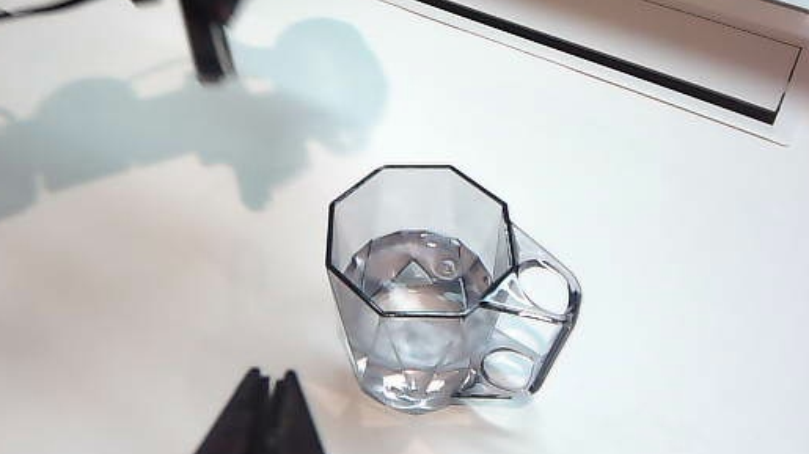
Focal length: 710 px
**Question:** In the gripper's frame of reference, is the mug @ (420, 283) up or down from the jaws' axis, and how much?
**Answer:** 183 mm down

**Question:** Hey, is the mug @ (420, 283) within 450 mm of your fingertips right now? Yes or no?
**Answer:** yes

